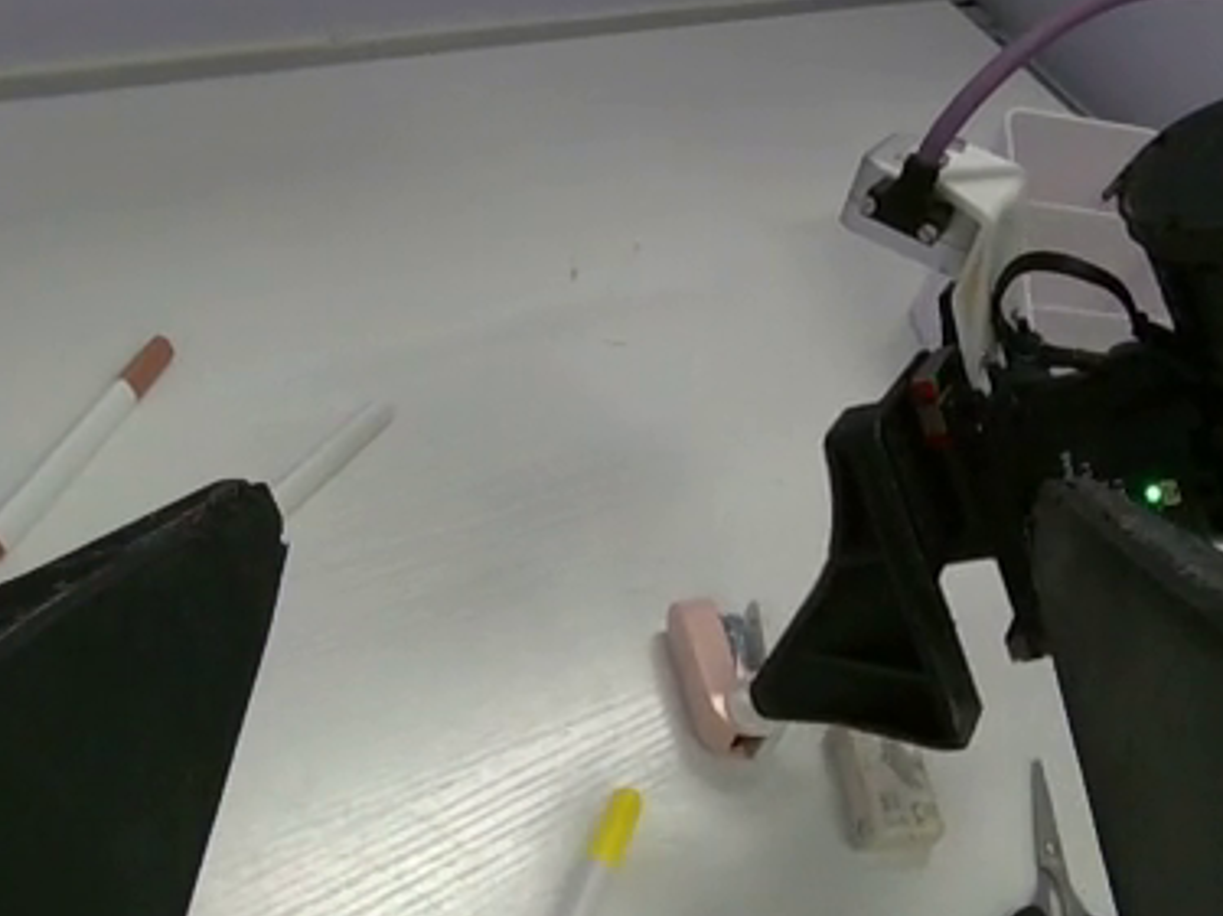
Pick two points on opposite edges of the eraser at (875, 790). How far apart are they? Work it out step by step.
Physical size ≈ 3.3 cm
Edges: (846, 798), (928, 776)
Size in the image = √((928 - 846)² + (798 - 776)²) = 85 px
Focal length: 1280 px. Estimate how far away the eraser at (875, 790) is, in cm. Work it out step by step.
Depth = focal length × physical size / size in the image = 1280 × 3.3 / 85 = 49.7 cm
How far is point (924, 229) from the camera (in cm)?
36.1
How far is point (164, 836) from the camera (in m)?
0.119
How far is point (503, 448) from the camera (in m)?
0.569
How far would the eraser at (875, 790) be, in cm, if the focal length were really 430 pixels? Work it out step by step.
Depth = focal length × physical size / size in the image = 430 × 3.3 / 85 = 16.7 cm
